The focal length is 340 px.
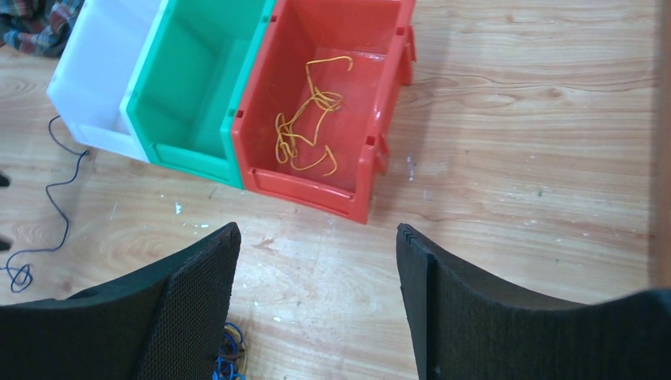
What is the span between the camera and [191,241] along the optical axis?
0.36 m

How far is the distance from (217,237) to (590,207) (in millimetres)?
281

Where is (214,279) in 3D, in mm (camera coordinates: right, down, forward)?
(-40, 31, 115)

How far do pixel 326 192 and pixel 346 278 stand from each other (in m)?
0.08

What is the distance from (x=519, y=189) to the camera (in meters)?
0.28

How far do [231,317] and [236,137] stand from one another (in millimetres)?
176

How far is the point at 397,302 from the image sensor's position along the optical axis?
290 mm

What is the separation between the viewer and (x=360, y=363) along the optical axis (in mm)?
288

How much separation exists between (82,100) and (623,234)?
532 mm

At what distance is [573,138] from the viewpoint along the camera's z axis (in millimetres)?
277

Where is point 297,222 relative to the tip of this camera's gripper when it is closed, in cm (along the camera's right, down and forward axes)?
(-2.8, 1.4, 18.2)

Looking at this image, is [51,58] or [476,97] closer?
[476,97]

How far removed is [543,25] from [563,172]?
137 millimetres

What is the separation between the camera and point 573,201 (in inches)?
10.52

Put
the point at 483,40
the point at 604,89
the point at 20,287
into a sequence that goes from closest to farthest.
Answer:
the point at 604,89 → the point at 483,40 → the point at 20,287

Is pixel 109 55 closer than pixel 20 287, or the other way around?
pixel 109 55

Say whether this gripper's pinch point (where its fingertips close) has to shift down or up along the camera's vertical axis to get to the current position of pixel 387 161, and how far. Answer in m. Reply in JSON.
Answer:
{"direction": "up", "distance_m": 0.044}

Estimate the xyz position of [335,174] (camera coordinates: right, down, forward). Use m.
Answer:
(0.003, -0.013, 0.327)

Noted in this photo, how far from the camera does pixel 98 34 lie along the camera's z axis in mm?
379

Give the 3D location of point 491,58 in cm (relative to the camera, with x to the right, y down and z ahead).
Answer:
(14.6, -11.9, 31.0)

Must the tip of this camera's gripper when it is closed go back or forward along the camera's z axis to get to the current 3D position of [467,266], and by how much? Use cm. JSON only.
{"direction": "back", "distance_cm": 5.2}

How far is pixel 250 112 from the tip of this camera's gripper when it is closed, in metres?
0.17

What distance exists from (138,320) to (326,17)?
30.0 cm

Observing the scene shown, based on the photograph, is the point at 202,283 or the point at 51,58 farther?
the point at 51,58

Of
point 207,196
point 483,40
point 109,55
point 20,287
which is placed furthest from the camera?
point 20,287

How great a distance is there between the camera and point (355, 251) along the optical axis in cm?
30.9

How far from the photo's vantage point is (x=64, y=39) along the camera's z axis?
1.541 feet
